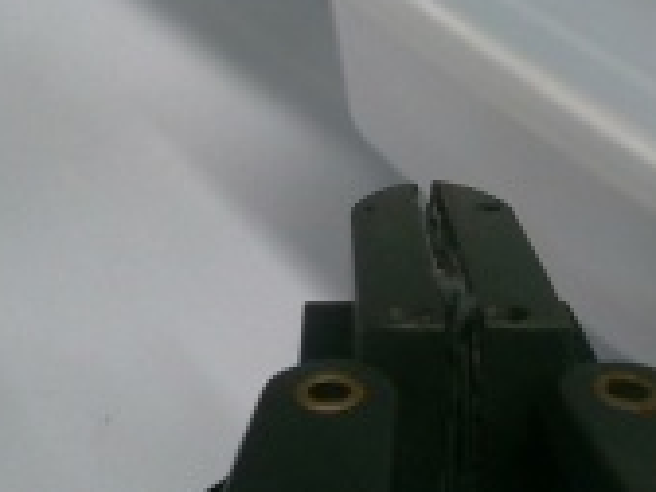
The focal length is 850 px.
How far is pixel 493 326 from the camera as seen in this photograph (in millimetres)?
70

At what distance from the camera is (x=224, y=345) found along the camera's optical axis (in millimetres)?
197

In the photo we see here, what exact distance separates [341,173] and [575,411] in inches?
6.36

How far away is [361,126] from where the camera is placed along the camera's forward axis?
0.219 metres

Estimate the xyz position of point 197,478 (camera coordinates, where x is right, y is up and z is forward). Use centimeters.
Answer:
(-2.7, -4.8, 18.0)

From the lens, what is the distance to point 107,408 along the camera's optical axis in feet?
0.627

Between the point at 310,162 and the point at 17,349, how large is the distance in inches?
3.35

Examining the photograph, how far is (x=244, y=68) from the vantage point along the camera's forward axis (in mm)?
247

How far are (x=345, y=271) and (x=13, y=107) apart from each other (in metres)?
0.115

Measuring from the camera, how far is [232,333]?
198 mm

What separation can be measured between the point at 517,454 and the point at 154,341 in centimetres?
13.9

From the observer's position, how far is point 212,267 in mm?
209

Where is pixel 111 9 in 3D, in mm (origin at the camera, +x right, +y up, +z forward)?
(-69, 75, 269)

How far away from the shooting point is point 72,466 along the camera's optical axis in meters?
0.185

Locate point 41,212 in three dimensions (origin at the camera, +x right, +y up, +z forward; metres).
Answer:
(-0.075, 0.009, 0.224)

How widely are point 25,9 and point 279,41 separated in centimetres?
8.7

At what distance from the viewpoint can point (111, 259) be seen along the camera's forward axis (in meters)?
0.213

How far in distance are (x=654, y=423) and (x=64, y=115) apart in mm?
214
